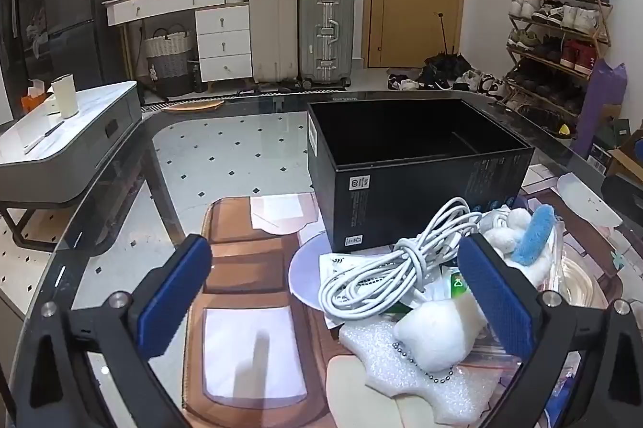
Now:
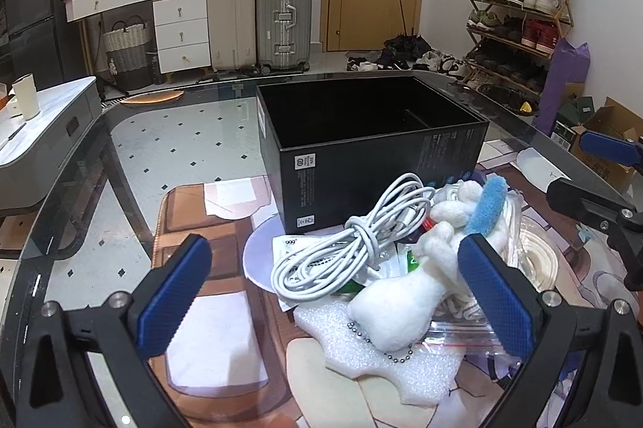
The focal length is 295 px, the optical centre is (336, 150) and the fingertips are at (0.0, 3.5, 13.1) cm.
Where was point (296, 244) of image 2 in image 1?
[344, 263]
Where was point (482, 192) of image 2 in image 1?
[531, 220]
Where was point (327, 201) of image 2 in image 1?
[376, 222]
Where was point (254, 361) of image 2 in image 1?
[295, 375]
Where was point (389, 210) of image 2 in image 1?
[438, 233]
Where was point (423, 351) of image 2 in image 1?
[462, 372]
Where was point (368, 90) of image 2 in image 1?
[416, 111]
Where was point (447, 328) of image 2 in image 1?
[487, 351]
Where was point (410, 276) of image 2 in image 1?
[456, 300]
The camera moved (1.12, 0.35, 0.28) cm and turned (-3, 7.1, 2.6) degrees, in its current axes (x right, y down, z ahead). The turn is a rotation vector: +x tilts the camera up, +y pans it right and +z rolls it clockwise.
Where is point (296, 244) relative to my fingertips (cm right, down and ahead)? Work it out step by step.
In image 1: (344, 263)
Lens distortion: too large to triangulate
Depth ≈ 19.1 cm
Right of the camera ≈ -2.7 cm
Down from the camera ≈ 6.4 cm
Offset = (right, down, depth) - fingertips = (-2.7, 6.4, 19.1) - (0.0, 3.5, 13.1) = (-2.7, 2.9, 6.0) cm
Is that point where the fingertips would close? no
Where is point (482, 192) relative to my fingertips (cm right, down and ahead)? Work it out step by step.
In image 1: (531, 220)
Lens distortion: too large to triangulate
Depth ≈ 12.7 cm
Right of the camera ≈ 7.0 cm
Down from the camera ≈ 2.0 cm
Offset = (right, down, depth) - fingertips = (7.0, 2.0, 12.7) - (0.0, 3.5, 13.1) = (7.0, -1.5, -0.4) cm
Is that point where the fingertips would close? no
